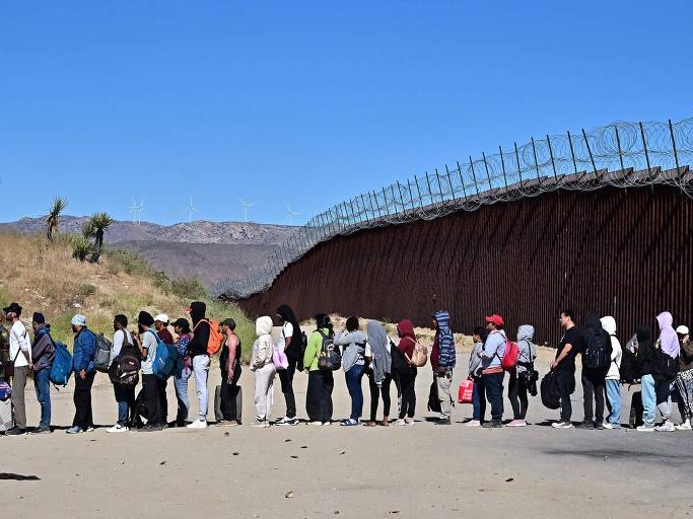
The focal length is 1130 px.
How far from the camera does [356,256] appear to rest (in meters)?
43.6

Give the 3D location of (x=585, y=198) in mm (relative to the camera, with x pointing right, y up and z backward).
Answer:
(5390, 1382, -25400)

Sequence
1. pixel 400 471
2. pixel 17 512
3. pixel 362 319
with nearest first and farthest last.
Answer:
pixel 17 512
pixel 400 471
pixel 362 319

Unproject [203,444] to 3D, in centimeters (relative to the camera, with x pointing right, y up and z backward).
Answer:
(-172, -223, -1360)

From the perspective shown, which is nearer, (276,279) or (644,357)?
(644,357)

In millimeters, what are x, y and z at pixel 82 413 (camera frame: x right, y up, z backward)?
(-3504, -2042, -15014)

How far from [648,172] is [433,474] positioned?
1297 cm

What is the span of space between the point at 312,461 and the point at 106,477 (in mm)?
2210

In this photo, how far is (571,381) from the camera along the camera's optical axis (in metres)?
15.1

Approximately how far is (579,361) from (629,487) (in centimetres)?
1499

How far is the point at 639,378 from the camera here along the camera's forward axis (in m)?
15.3

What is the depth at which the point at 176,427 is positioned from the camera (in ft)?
50.6

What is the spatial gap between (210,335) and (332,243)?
3224cm

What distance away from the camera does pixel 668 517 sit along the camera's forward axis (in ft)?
29.4

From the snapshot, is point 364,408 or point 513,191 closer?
point 364,408

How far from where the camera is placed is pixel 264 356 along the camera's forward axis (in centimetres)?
1525

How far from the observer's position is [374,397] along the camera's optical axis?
1557 cm

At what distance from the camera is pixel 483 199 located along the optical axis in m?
30.8

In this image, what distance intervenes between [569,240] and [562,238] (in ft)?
1.28

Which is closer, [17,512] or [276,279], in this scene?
[17,512]

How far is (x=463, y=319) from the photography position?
32.5m

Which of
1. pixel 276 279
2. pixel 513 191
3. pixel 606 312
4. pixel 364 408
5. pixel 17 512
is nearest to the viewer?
pixel 17 512

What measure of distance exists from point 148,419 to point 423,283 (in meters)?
21.4
